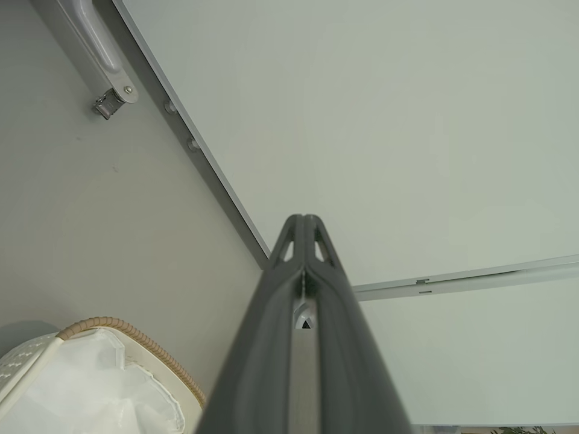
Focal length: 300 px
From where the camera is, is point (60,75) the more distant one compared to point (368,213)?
no
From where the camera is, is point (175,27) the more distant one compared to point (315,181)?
no
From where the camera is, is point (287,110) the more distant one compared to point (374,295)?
no
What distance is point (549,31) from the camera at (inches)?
16.3
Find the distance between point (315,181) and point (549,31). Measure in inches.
18.6
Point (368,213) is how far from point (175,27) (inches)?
21.8
